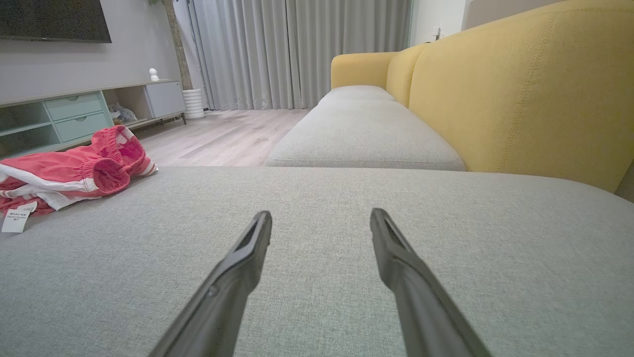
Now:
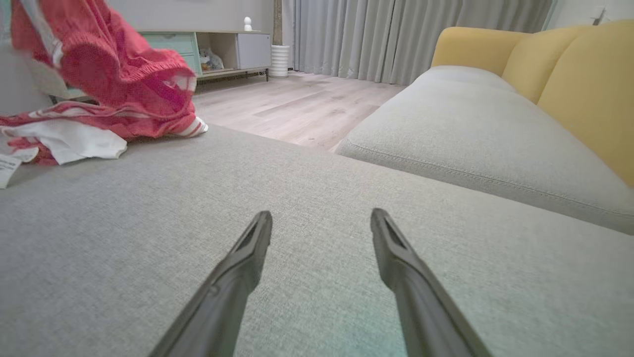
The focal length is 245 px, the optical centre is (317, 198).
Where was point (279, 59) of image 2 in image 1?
[193, 102]
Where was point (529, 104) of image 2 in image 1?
[398, 107]
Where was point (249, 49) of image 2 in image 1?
[161, 97]
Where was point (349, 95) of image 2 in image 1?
[268, 124]
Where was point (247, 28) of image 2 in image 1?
[154, 78]
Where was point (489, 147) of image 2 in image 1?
[362, 141]
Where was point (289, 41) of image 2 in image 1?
[198, 84]
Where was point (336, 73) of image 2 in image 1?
[251, 107]
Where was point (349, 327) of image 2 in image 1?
[276, 225]
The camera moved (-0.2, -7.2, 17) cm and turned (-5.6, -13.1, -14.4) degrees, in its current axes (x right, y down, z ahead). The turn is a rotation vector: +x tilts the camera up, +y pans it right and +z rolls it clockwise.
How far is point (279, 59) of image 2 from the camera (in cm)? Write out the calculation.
In image 1: (193, 102)
Lens distortion: small
Corrected for the turn = (193, 102) rotated by (5.6, 13.1, 14.4) degrees = (281, 61)
Shift in x = 281 - 279 = 2 px, too small to triangulate
Depth: about 302.2 cm
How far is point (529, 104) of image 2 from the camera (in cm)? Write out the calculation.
In image 1: (398, 107)
Lens distortion: too large to triangulate
Depth: about 86.4 cm
